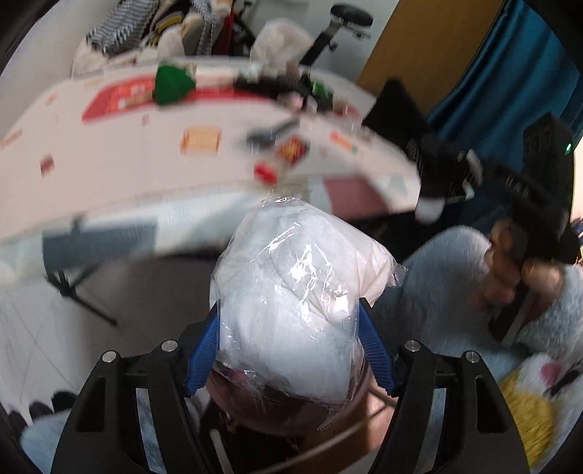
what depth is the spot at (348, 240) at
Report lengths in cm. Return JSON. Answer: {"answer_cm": 13.3}
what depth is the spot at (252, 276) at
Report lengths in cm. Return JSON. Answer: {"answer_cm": 11.7}
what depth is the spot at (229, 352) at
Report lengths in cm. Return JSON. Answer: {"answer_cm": 10.2}
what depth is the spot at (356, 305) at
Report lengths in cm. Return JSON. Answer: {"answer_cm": 11.5}
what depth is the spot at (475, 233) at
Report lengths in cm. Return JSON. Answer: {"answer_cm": 27.3}
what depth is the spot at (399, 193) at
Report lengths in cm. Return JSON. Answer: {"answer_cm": 27.0}
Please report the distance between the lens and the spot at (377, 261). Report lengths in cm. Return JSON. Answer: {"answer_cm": 13.3}
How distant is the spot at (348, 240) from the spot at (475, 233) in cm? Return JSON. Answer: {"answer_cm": 30.2}
